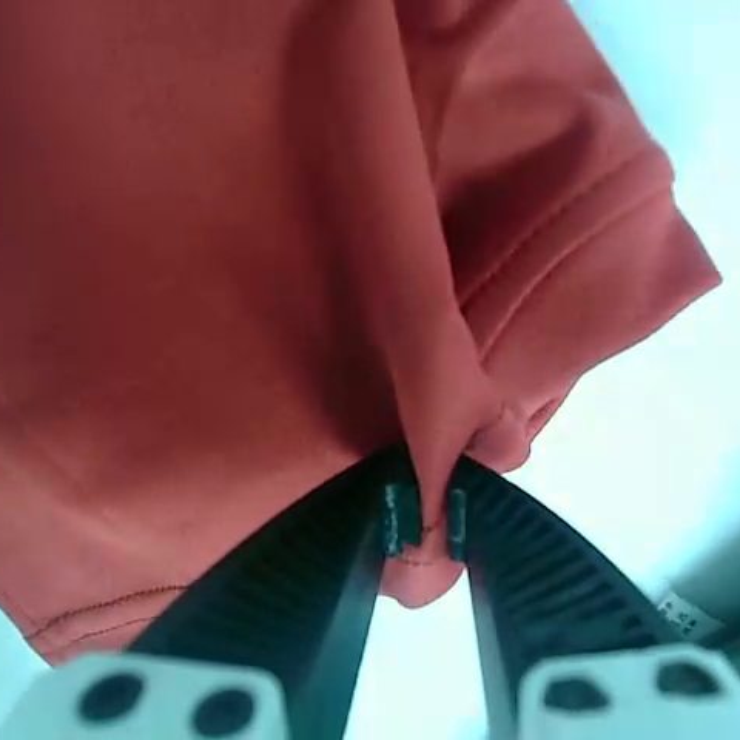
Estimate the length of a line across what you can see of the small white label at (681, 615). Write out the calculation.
True span ≈ 1.5 cm
Opposite edges: (660, 602), (711, 634)
Span in pixels = √((711 - 660)² + (634 - 602)²) = 60 px
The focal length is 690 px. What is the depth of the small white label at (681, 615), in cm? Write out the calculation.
Depth = focal length × true span / span in pixels = 690 × 1.5 / 60 = 17.2 cm
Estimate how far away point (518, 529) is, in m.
0.11
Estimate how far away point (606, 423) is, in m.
0.15
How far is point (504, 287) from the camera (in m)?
0.12
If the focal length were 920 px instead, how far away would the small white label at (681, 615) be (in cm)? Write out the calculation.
Depth = focal length × true span / span in pixels = 920 × 1.5 / 60 = 23.0 cm
